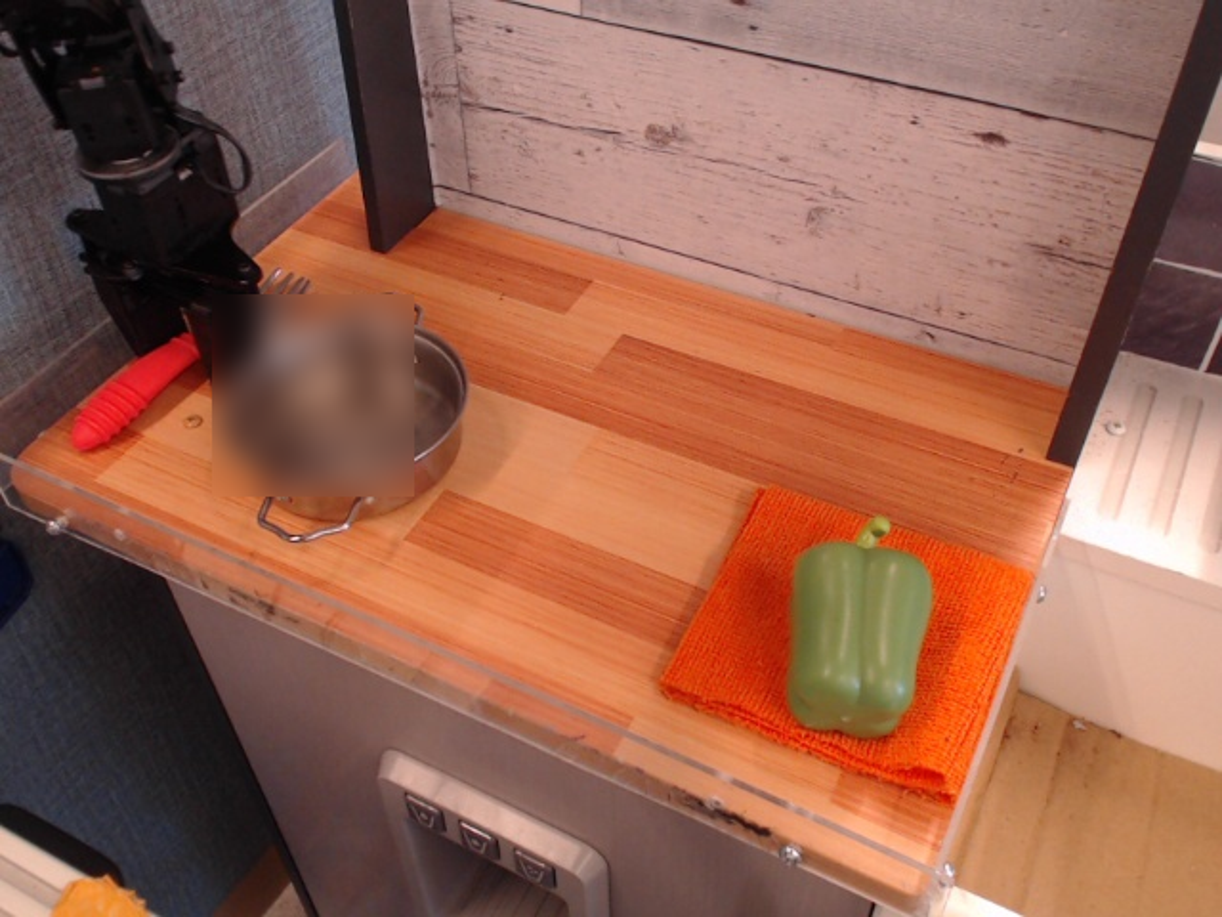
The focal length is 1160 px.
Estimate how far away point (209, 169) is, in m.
0.478
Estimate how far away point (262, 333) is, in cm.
48.2
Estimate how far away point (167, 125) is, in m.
0.468
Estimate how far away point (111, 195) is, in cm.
46.0
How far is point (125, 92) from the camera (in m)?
0.430
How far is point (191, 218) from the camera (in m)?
0.477
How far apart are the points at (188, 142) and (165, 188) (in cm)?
2.1
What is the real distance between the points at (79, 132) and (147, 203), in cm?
3.4
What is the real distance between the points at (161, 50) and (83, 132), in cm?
4.3
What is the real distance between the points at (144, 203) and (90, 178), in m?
0.021
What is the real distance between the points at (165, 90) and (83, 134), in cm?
3.5
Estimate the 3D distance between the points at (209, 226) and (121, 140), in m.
0.054
